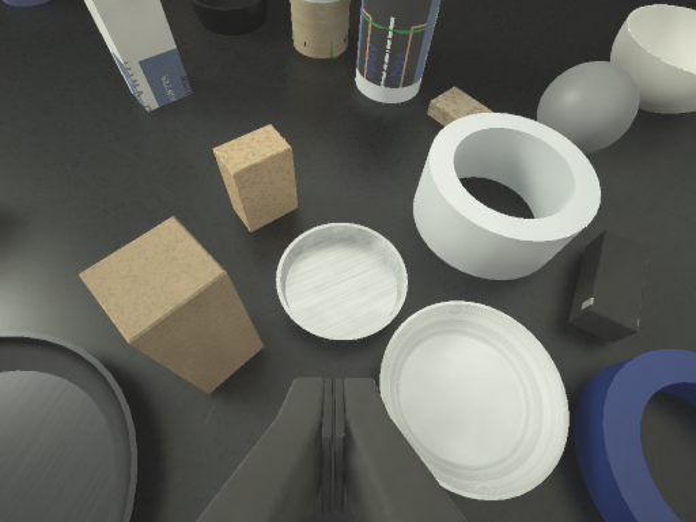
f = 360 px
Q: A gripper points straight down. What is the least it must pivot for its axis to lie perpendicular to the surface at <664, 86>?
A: 80 deg
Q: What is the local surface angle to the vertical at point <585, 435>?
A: 0 deg
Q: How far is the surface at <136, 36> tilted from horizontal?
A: 90 deg
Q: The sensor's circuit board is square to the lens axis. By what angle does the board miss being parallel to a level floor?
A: 30 deg
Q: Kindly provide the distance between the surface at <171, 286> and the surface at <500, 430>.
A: 0.175 m
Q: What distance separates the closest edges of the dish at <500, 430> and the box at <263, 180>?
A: 0.114 m
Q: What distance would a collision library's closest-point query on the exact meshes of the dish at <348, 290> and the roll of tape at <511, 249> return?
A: 0.030 m
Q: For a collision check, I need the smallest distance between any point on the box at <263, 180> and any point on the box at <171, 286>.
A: 0.055 m
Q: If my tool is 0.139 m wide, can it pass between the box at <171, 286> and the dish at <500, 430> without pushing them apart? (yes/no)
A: No
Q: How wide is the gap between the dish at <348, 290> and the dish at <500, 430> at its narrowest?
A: 0.009 m
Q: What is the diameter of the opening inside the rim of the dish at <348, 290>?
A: 0.074 m
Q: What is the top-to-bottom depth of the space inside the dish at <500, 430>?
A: 0.019 m
